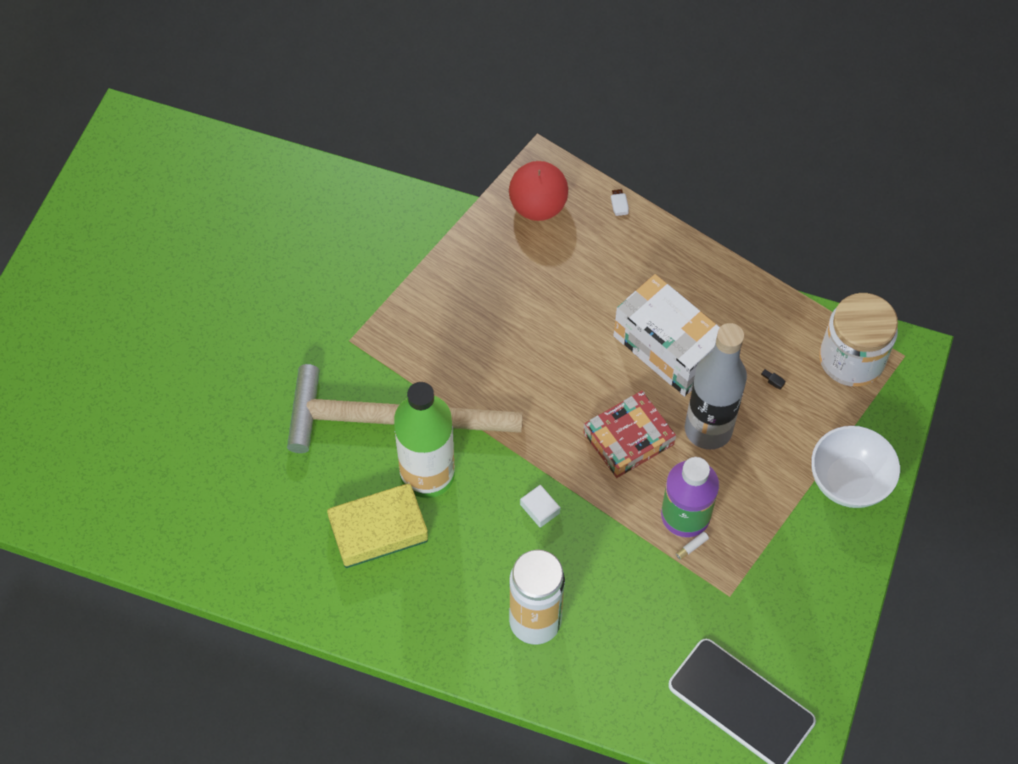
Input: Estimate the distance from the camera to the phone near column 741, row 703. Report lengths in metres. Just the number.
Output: 1.97
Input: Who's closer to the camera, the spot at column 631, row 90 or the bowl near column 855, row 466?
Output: bowl near column 855, row 466
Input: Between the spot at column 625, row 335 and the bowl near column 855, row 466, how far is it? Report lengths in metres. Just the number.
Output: 0.33
